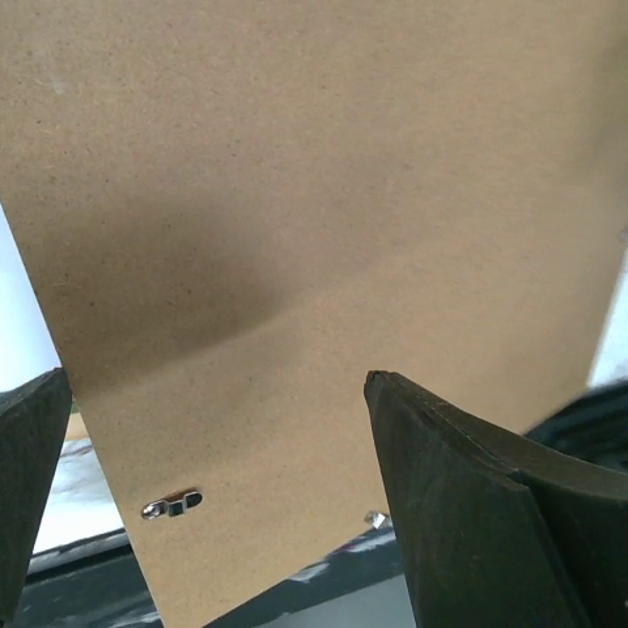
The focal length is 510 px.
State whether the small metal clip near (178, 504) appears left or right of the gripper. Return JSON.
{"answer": "left"}
